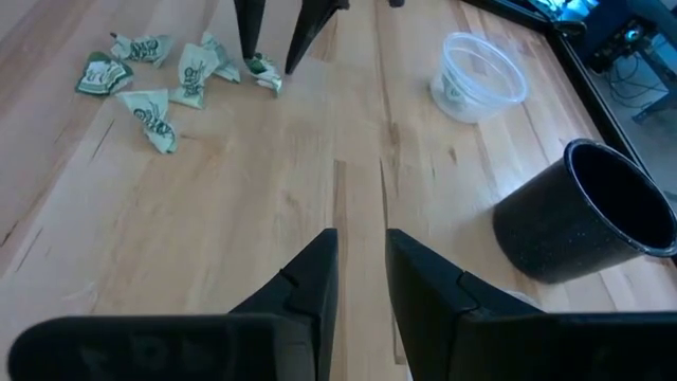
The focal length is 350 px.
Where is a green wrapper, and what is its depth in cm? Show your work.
Position in the image: (198, 62)
Opposite edges: (184, 104), (204, 49)
Size in the image = sqrt((204 - 184)^2 + (104 - 49)^2) = 59 px
Actual size ≈ 4.5 cm
Distance = focal length * actual size / size in the image = 350 * 4.5 / 59 = 26.7 cm
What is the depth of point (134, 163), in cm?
23.0
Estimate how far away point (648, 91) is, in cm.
274.7
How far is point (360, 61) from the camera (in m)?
0.381
